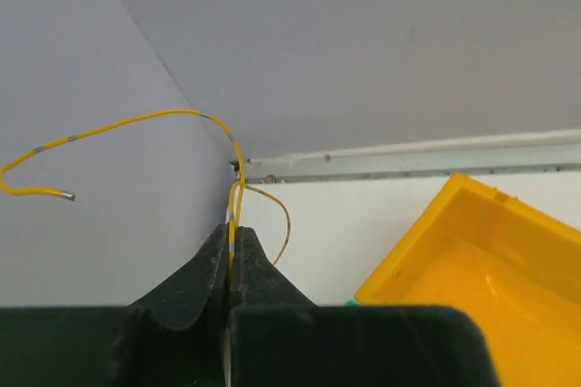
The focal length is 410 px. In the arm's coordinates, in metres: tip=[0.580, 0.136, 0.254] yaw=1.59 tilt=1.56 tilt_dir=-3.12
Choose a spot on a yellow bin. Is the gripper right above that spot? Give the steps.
Yellow bin: pixel (485, 255)
Spot straight below the gripper: (335, 376)
Offset right in the image ~ 0.133 m
Offset up in the image ~ 0.077 m
Image right, in the arm's axes = (cos(yaw), sin(yaw)) = (cos(1.59), sin(1.59)) = (-0.019, 1.000)
Image up, in the arm's axes = (-sin(yaw), cos(yaw)) = (-1.000, -0.019)
Move = offset right * image right + offset up * image up = 0.133 * (-0.019, 1.000) + 0.077 * (-1.000, -0.019) = (-0.080, 0.132) m
Goal = tip + move = (0.580, 0.136) + (-0.080, 0.132) = (0.500, 0.268) m
Length of the move = sqrt((-0.080)**2 + 0.132**2) = 0.154 m
Lined up (within 0.02 m)? 0.154 >= 0.02, so no
